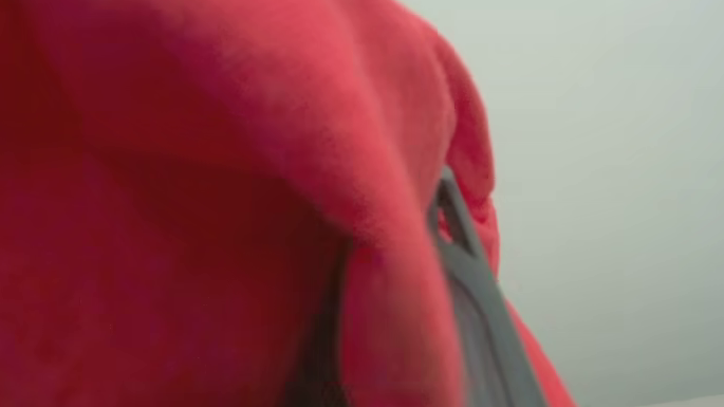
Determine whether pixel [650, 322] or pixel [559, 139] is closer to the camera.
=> pixel [559, 139]
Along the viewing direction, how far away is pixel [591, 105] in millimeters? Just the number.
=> 723
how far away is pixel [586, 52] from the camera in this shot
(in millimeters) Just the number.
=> 695
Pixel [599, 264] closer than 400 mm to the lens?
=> no
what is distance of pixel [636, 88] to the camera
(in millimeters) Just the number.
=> 734
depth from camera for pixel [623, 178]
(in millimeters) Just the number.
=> 774
